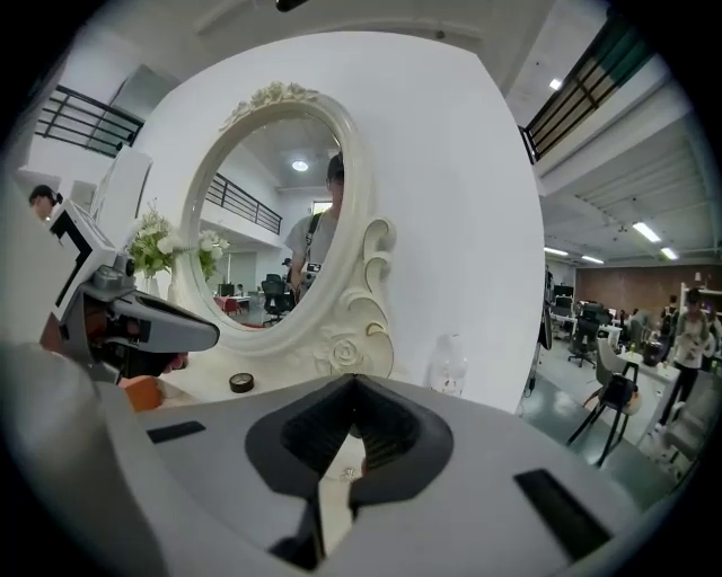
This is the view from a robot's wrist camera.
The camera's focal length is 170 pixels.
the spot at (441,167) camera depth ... 10.4 inches.
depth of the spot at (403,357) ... 11.4 inches.
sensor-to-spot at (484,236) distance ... 10.7 inches.
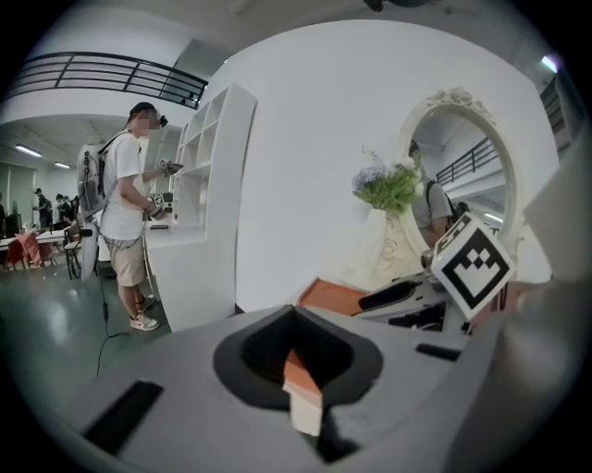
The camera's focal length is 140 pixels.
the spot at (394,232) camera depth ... 16.0 inches.
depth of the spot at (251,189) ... 35.4 inches.
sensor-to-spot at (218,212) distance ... 33.8 inches.
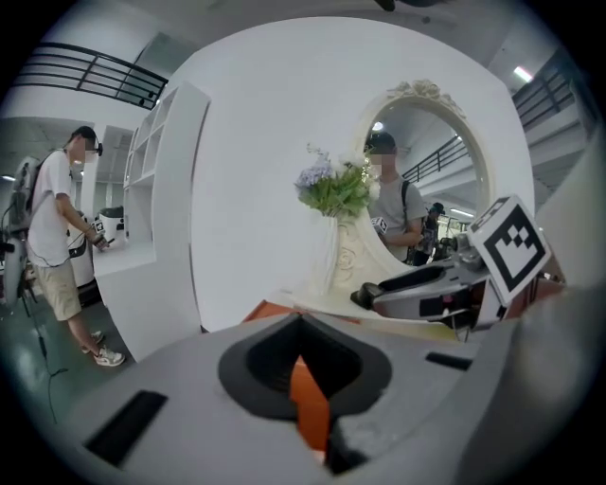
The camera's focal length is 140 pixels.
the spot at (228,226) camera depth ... 26.4 inches.
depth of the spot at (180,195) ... 27.5 inches.
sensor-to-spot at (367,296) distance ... 6.7 inches.
